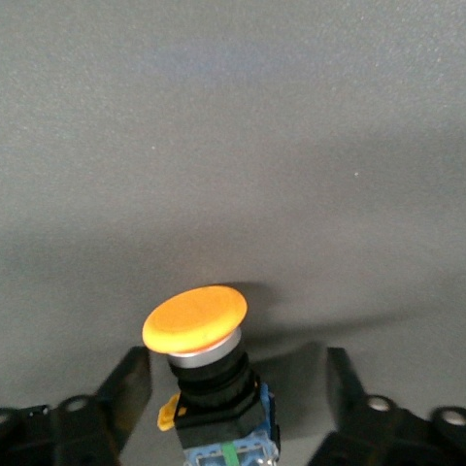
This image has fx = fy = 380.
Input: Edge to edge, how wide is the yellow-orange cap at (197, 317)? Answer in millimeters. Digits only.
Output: 40
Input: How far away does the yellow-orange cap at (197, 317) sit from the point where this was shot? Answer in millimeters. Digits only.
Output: 139
